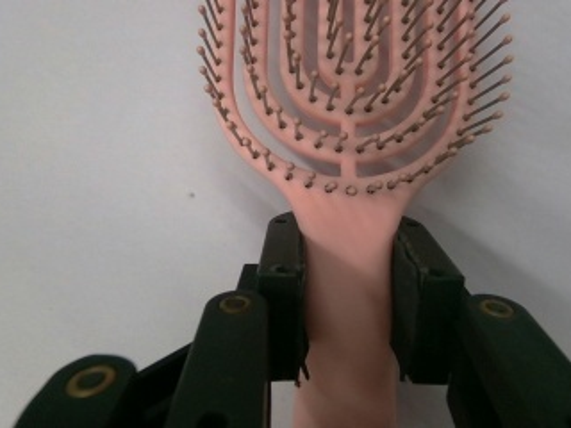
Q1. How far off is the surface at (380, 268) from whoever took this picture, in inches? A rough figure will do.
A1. 3 in

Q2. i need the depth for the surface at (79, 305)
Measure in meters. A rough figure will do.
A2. 0.13 m

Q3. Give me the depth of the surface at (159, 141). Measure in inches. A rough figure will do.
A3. 5 in

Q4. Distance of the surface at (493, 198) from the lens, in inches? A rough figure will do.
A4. 4 in

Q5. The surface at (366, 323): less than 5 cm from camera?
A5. no

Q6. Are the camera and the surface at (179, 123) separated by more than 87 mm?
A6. yes

